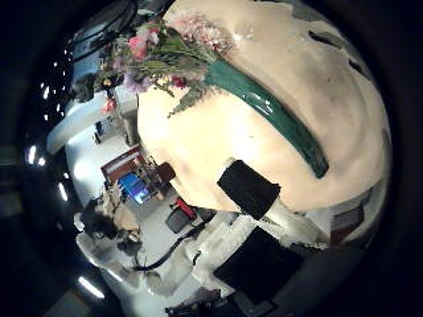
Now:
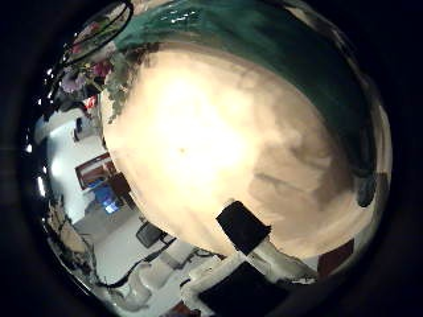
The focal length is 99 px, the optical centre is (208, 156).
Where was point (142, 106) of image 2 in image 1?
[216, 110]
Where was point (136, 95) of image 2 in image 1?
[209, 102]
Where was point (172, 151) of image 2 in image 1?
[243, 136]
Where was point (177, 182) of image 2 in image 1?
[242, 155]
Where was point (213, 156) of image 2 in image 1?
[268, 138]
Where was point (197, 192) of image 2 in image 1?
[256, 158]
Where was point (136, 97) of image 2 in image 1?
[209, 103]
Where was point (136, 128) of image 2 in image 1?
[207, 124]
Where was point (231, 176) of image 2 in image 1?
[277, 146]
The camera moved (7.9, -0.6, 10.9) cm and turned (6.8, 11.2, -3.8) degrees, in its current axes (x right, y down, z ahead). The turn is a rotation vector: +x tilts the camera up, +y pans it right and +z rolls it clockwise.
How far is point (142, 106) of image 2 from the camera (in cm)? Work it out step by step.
In image 1: (216, 110)
Lens distortion: too large to triangulate
Depth ≈ 11.9 cm
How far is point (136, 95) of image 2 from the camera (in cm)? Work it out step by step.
In image 1: (209, 102)
Lens distortion: too large to triangulate
Depth ≈ 11.9 cm
